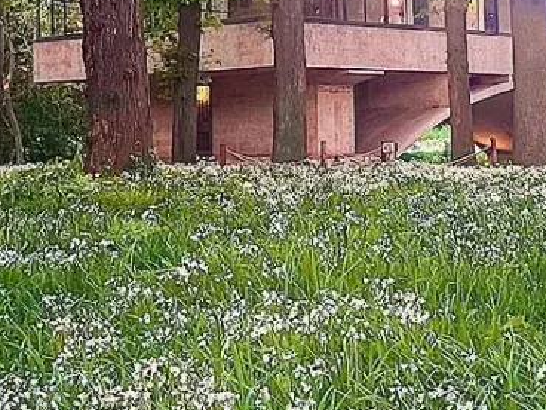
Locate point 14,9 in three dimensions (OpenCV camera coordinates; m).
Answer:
(-8.14, -6.20, 31.74)

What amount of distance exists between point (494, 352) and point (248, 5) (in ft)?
97.3

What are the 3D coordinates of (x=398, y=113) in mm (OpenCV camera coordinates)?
(4656, -3383, 36286)

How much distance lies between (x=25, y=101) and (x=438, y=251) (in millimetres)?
32157

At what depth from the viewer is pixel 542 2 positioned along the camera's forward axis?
51.9 ft

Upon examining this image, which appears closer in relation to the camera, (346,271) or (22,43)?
(346,271)

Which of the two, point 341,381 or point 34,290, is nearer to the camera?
point 341,381

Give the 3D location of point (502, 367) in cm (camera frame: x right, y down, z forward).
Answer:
(76, 53, 326)

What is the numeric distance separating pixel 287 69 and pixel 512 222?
10.6 meters

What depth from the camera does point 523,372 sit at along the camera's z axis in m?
3.24

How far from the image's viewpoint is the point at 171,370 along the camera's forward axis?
10.4ft

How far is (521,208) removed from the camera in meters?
7.98

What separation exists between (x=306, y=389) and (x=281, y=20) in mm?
14829

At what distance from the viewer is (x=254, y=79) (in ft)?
114

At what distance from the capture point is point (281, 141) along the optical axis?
55.9 ft

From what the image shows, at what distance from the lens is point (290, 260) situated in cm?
537

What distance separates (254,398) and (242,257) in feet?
8.33

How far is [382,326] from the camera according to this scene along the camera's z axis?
3768 millimetres

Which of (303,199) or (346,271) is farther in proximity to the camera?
(303,199)

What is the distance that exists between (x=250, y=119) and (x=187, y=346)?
3153 centimetres

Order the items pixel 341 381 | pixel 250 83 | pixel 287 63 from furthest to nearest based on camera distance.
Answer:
pixel 250 83
pixel 287 63
pixel 341 381

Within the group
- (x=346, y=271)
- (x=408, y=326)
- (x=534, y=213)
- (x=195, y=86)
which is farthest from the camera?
(x=195, y=86)

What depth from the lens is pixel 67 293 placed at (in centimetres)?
515
